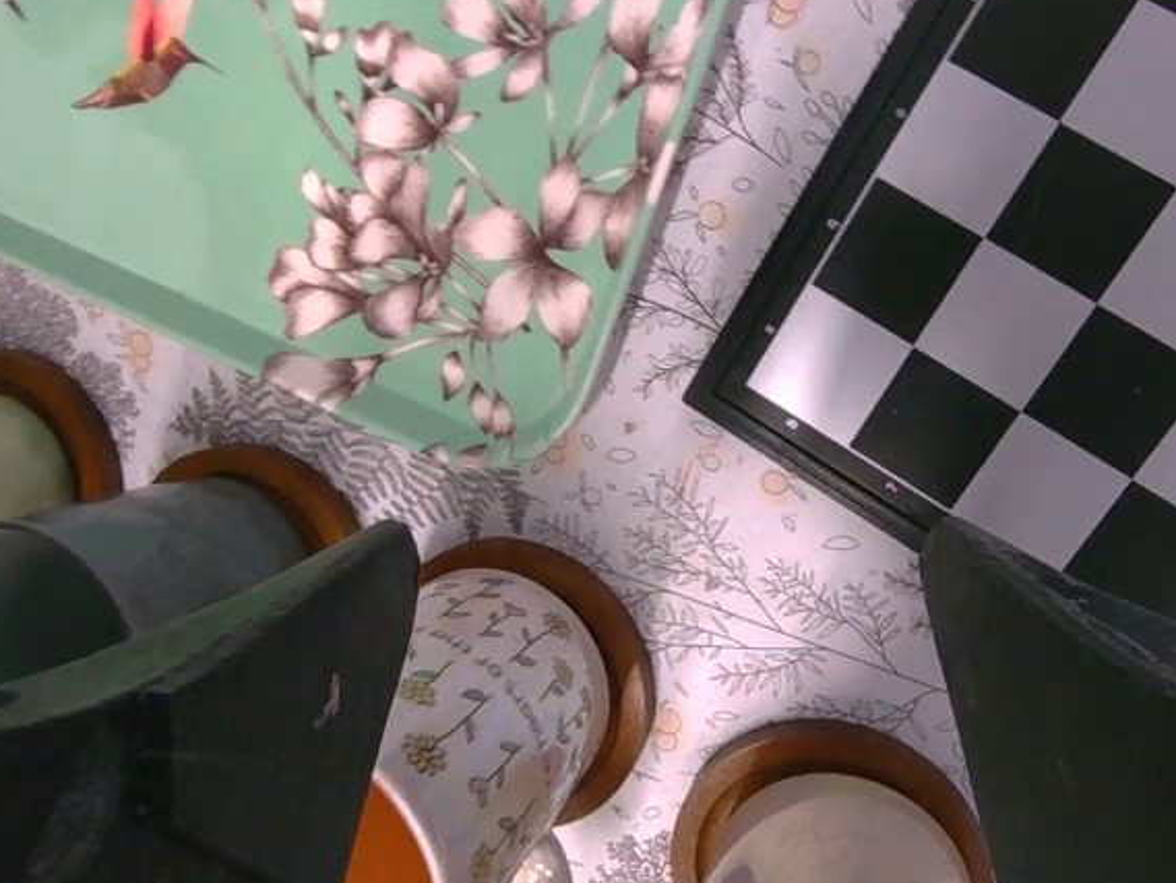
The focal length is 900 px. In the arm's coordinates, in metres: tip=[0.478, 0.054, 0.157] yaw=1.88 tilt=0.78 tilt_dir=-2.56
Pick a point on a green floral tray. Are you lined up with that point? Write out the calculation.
Green floral tray: pixel (333, 168)
Spot straight below the gripper: (784, 434)
Error right in the picture ≈ -0.164 m
Error up in the picture ≈ 0.089 m
Picture right, in the arm's axes = (cos(yaw), sin(yaw)) = (cos(1.88), sin(1.88)) = (-0.304, 0.953)
Picture up, in the arm's axes = (-sin(yaw), cos(yaw)) = (-0.953, -0.304)
Move = error right · picture right + error up · picture up = -0.164 · (-0.304, 0.953) + 0.089 · (-0.953, -0.304) = (-0.035, -0.183) m
New position = tip + move = (0.478, 0.054) + (-0.035, -0.183) = (0.443, -0.129) m
Distance to move = √((-0.035)² + (-0.183)²) = 0.186 m
Lined up (within 0.02 m)? 0.186 ≥ 0.02, so no
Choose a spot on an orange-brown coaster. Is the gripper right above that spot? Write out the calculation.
Orange-brown coaster: pixel (515, 557)
Spot straight below the gripper: (784, 434)
Error right in the picture ≈ -0.098 m
Error up in the picture ≈ -0.050 m
Picture right, in the arm's axes = (cos(yaw), sin(yaw)) = (cos(1.88), sin(1.88)) = (-0.304, 0.953)
Picture up, in the arm's axes = (-sin(yaw), cos(yaw)) = (-0.953, -0.304)
Move = error right · picture right + error up · picture up = -0.098 · (-0.304, 0.953) + (-0.050) · (-0.953, -0.304) = (0.077, -0.078) m
New position = tip + move = (0.478, 0.054) + (0.077, -0.078) = (0.555, -0.024) m
Distance to move = √(0.077² + (-0.078)²) = 0.110 m
Lined up (within 0.02 m)? 0.110 ≥ 0.02, so no
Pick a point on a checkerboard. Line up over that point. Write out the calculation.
Checkerboard: pixel (1160, 325)
Spot straight below the gripper: (784, 434)
Error right in the picture ≈ 0.103 m
Error up in the picture ≈ 0.033 m
Picture right, in the arm's axes = (cos(yaw), sin(yaw)) = (cos(1.88), sin(1.88)) = (-0.304, 0.953)
Picture up, in the arm's axes = (-sin(yaw), cos(yaw)) = (-0.953, -0.304)
Move = error right · picture right + error up · picture up = 0.103 · (-0.304, 0.953) + 0.033 · (-0.953, -0.304) = (-0.063, 0.088) m
New position = tip + move = (0.478, 0.054) + (-0.063, 0.088) = (0.415, 0.142) m
Distance to move = √((-0.063)² + 0.088²) = 0.108 m
Lined up before the move (within 0.02 m)? 0.108 ≥ 0.02, so no
